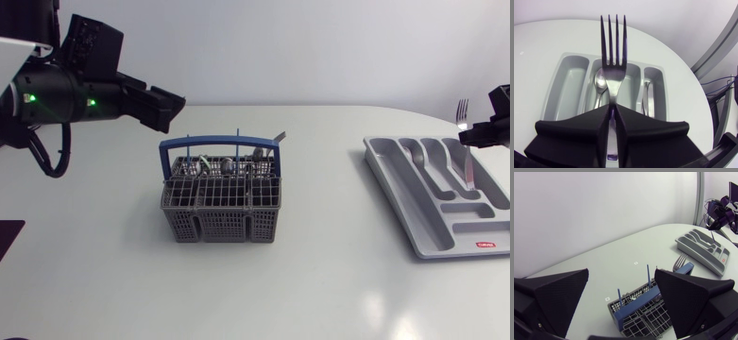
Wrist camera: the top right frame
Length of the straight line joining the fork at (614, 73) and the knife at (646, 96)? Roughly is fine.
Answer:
Around 202 millimetres, point to point.
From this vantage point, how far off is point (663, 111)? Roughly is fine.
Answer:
About 238 millimetres.
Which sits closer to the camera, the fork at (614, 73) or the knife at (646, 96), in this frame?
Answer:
The fork is closer to the camera.
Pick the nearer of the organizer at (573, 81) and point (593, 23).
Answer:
It's the organizer at (573, 81).
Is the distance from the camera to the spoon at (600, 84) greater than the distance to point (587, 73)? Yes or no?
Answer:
yes
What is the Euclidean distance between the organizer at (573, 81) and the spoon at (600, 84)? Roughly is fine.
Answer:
Roughly 80 millimetres in a straight line.
